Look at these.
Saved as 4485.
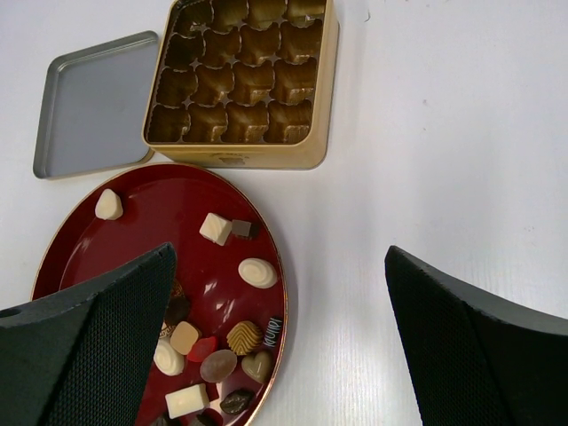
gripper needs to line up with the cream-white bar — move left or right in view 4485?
left

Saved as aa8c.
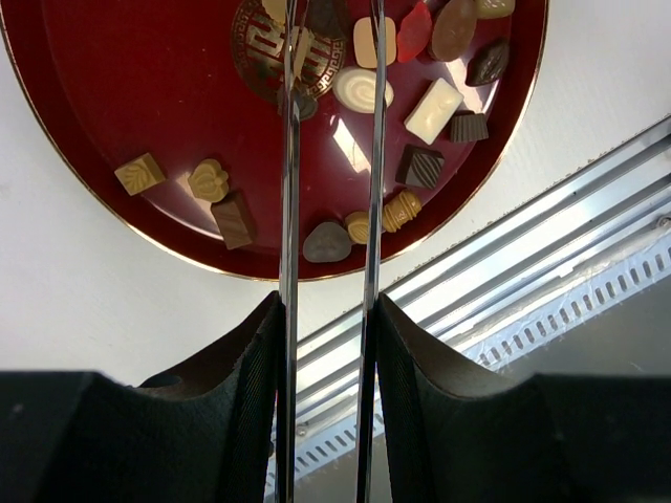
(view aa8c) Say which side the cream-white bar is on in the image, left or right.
right

